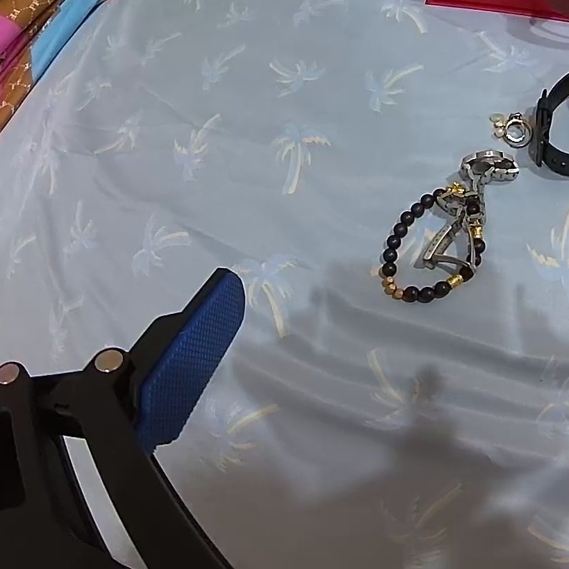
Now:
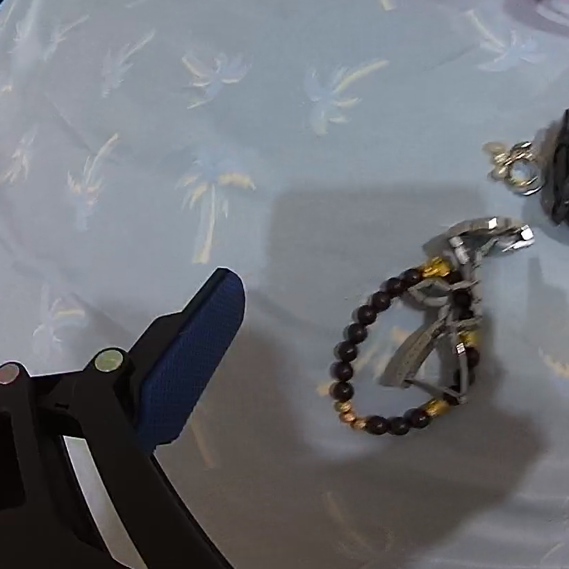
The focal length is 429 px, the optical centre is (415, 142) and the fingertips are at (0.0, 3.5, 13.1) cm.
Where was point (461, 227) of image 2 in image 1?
[470, 157]
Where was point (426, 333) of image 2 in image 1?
[448, 229]
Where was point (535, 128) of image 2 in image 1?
[527, 106]
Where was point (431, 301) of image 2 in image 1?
[451, 205]
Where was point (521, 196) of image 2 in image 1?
[514, 148]
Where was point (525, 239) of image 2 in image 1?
[515, 167]
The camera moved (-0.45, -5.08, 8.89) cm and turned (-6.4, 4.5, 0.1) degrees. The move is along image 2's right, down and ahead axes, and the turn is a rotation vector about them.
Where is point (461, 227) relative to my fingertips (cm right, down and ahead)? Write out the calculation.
In image 1: (470, 157)
Lens distortion: small
Without the rotation = (470, 157) rotated by (6.4, -4.5, -0.1) degrees = (436, 109)
Shift in y = 109 - 227 = -118 px
Pixels from centre = 109 - 142 = -33 px
Depth = (focal length * move down - pixels from centre * move ahead) / shift = (429 * (-5.08) - (-33) * 8.89) / (-118) = (-2179.32 - (-293.37)) / (-118) = -1885.95 / (-118) = 16.0 cm
Right of the camera ≈ 1.8 cm
Down from the camera ≈ 3.3 cm
From the fingertips = (right, down, depth) - fingertips = (1.8, 3.3, 16.0) - (0.0, 3.5, 13.1) = (1.8, -0.2, 2.9) cm
Between the fingers? no
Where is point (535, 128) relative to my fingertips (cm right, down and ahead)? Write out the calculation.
In image 1: (527, 106)
Lens distortion: small
Without the rotation = (527, 106) rotated by (6.4, -4.5, -0.1) degrees = (493, 58)
Shift in y = 58 - 128 = -70 px
Pixels from centre = 58 - 142 = -84 px
Depth = (focal length * move down - pixels from centre * move ahead) / shift = (429 * (-5.08) - (-84) * 8.89) / (-70) = (-2179.32 - (-746.76)) / (-70) = -1432.56 / (-70) = 20.5 cm
Right of the camera ≈ 5.9 cm
Down from the camera ≈ -0.7 cm
From the fingertips = (right, down, depth) - fingertips = (5.9, -0.7, 20.5) - (0.0, 3.5, 13.1) = (5.9, -4.2, 7.4) cm
Between the fingers? no
